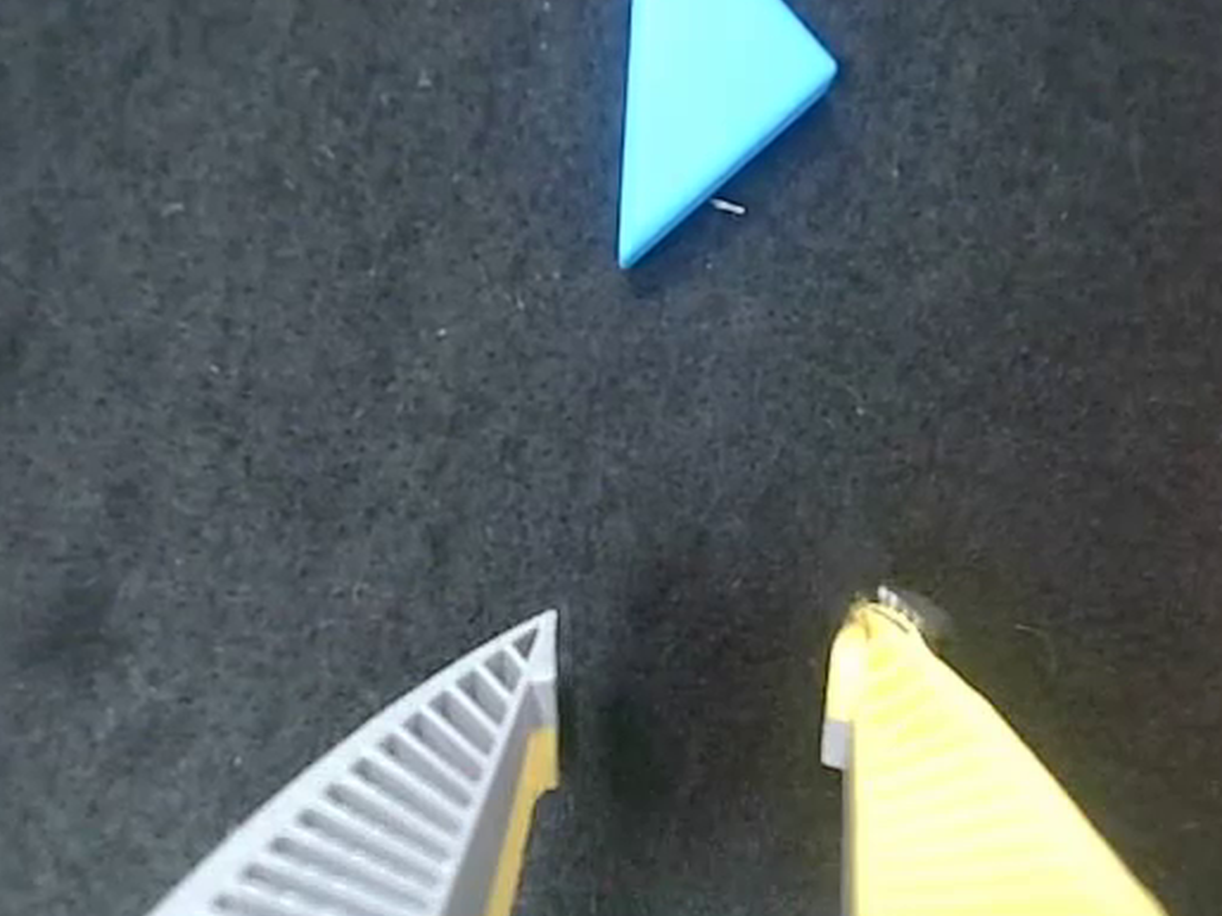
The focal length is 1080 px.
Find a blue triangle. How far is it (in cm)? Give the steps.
Location: (705, 81)
Edge pixels: (626, 94), (813, 105)
Apparent span = sqrt((813 - 626)^2 + (105 - 94)^2) = 187 px
Actual span: about 2.3 cm
Distance = focal length * actual span / apparent span = 1080 * 2.3 / 187 = 13.3 cm
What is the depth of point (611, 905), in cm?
14.0
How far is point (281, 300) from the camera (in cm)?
14.0
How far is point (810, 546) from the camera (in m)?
0.14
